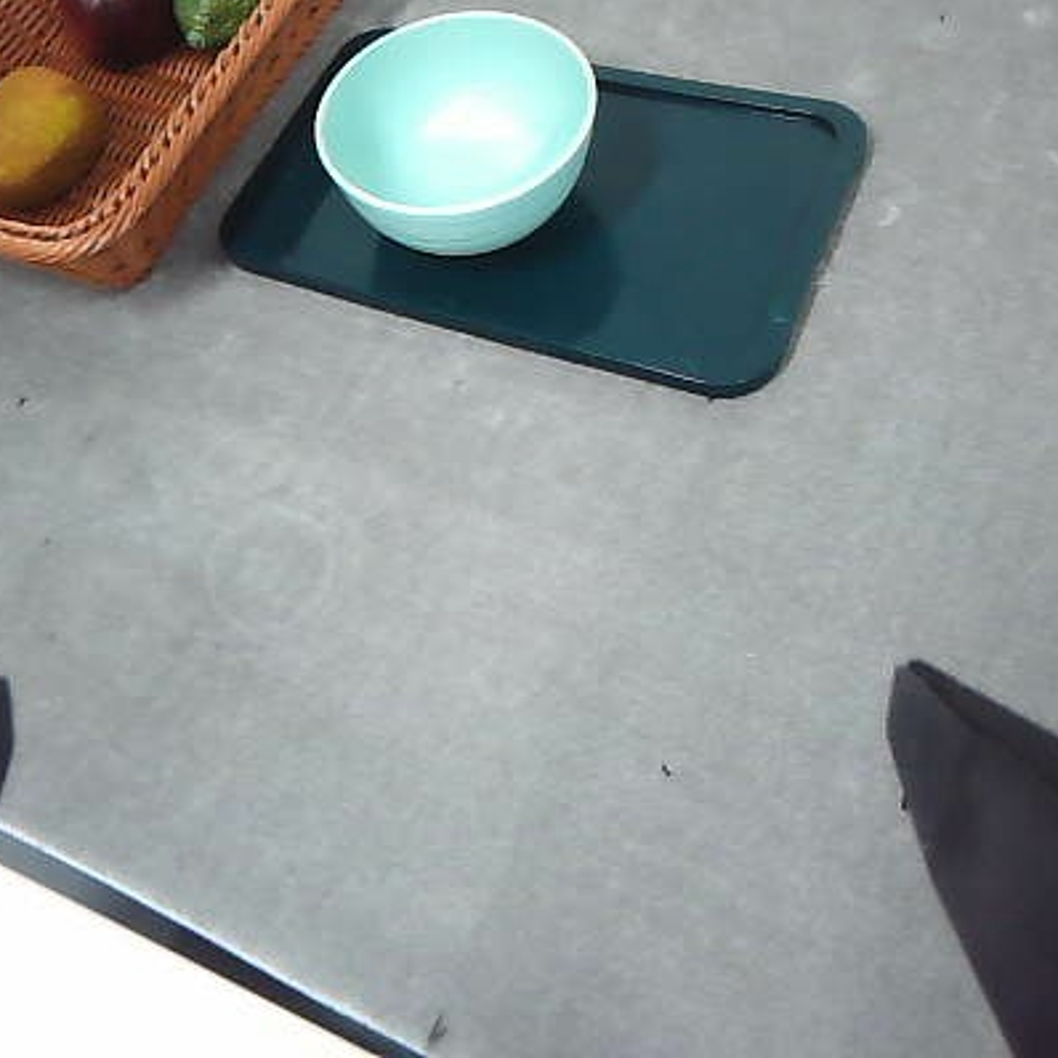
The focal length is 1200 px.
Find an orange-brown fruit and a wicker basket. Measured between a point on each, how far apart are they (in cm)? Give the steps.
Orange-brown fruit: pixel (30, 134), depth ≈ 54.7 cm
Wicker basket: pixel (198, 102), depth ≈ 53.9 cm
Offset in the image plane ≈ 7.9 cm
Depth offset = 54.7 − 53.9 = 0.8 cm
Straight-line distance = √(offset in the image plane² + depth offset²) = √(7.9² + 0.8²) = 7.9 cm
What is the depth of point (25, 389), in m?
0.54
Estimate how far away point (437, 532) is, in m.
0.46
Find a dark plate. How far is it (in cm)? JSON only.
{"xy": [705, 240], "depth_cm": 51.4}
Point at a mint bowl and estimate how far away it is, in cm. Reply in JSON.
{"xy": [461, 128], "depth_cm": 54.9}
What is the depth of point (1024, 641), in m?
0.40
